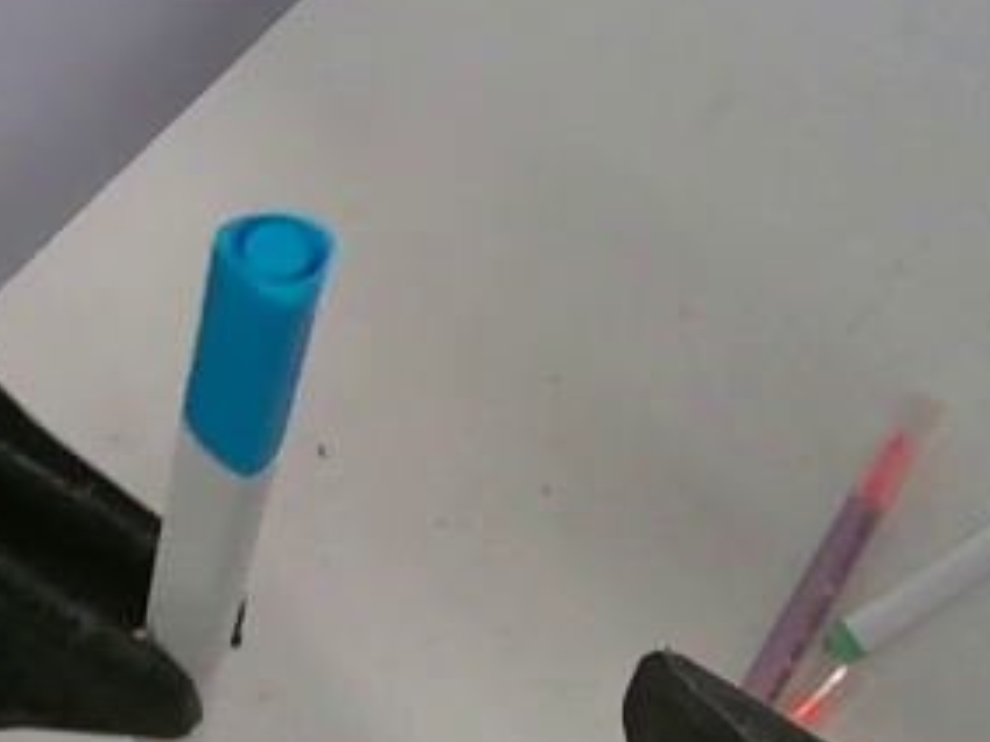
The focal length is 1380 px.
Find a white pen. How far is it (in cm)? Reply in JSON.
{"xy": [264, 274], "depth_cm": 13.7}
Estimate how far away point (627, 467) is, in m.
0.485
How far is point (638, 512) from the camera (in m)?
0.474
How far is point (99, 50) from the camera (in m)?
0.730
